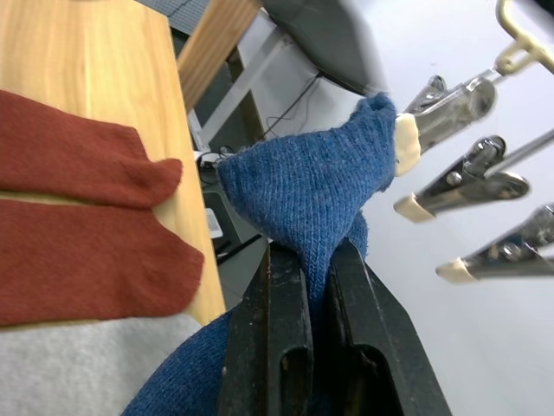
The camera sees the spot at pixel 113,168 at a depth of 28.0 cm.
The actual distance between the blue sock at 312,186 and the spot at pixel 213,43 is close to 37.8 cm.
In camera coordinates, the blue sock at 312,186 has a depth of 8.6 cm.
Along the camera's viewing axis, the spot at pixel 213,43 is 40.3 cm out.
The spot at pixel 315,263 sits 7.7 cm from the camera.
